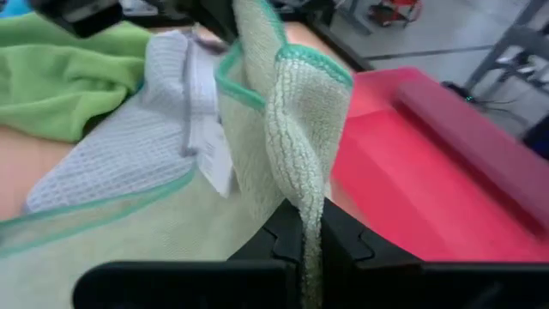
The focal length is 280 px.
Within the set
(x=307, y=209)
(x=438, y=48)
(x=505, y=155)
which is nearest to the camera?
(x=307, y=209)

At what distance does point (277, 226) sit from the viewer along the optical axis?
0.248ft

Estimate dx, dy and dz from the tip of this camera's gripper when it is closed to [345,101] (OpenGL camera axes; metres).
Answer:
(0.018, 0.041, -0.005)

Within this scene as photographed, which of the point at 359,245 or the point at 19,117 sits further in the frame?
the point at 19,117

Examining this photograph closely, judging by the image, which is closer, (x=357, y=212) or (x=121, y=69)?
(x=357, y=212)

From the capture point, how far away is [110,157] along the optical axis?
0.867 feet

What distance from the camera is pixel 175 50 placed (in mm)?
329

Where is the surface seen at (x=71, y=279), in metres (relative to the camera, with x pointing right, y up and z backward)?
(-0.146, -0.089, -0.198)

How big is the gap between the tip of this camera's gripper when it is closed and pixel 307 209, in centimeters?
2.4

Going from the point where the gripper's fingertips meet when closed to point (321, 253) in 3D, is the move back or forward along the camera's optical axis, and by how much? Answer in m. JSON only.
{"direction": "back", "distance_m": 0.027}

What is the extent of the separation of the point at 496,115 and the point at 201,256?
2.628 m

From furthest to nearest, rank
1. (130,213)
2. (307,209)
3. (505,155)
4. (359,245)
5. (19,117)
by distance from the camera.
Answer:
(505,155)
(19,117)
(130,213)
(307,209)
(359,245)

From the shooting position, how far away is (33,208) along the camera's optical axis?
0.731 ft

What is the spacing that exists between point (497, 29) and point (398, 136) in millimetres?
3480

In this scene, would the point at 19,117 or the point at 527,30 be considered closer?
the point at 19,117

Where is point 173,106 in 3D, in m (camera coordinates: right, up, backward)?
(-0.112, 0.055, -0.307)

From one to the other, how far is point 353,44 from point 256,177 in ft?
8.769

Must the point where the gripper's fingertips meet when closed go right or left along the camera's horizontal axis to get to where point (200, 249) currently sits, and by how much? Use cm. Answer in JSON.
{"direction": "left", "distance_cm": 7.2}

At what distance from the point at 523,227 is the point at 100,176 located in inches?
17.38

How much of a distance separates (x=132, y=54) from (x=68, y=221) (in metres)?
0.199

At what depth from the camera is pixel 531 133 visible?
1878 mm

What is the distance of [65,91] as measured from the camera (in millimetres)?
290

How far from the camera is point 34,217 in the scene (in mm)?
219

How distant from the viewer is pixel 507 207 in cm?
31.6

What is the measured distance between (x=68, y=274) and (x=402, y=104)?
0.424m

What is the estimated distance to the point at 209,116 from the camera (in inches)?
12.22

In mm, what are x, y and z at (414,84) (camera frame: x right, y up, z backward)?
(191, 98, -380)
